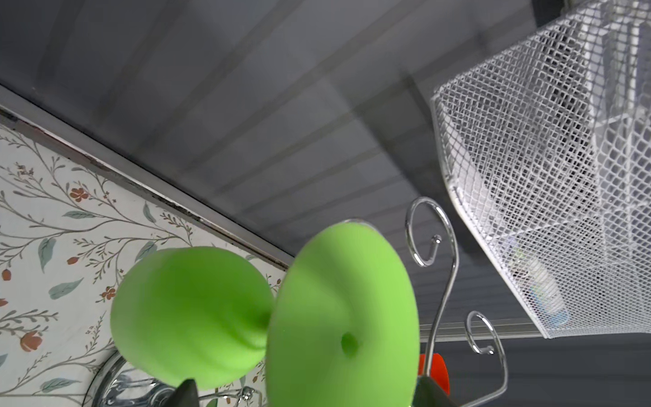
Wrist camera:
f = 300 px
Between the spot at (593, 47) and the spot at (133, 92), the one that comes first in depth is the spot at (593, 47).
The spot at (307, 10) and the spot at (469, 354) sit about 902 mm from each other.
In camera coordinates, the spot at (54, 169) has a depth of 317 mm.
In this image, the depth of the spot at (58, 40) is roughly 278 mm.
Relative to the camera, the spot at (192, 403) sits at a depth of 83 mm.
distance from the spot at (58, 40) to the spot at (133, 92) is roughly 69 mm
